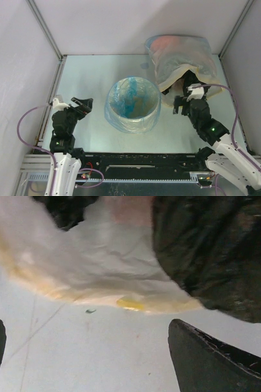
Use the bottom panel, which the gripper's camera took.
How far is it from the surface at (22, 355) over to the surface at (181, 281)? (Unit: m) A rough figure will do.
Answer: 0.19 metres.
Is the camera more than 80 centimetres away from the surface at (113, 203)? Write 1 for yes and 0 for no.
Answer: 0
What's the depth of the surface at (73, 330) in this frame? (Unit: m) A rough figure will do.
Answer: 0.32 metres.
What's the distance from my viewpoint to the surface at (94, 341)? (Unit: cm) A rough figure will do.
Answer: 32 centimetres.
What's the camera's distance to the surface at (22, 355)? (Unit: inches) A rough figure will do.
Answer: 12 inches.
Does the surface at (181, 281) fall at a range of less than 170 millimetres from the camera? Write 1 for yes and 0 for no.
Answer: 0
